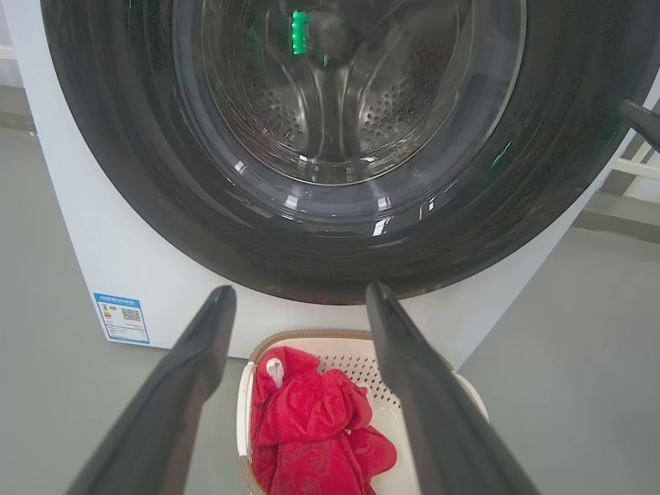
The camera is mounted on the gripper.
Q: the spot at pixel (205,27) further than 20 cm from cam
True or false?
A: True
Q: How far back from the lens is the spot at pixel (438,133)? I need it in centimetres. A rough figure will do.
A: 34 cm, roughly.
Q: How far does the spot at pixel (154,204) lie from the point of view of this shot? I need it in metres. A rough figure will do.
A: Looks like 0.33 m.
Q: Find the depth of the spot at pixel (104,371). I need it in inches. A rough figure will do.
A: Roughly 20 in from the viewpoint.
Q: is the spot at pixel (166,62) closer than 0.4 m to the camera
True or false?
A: True
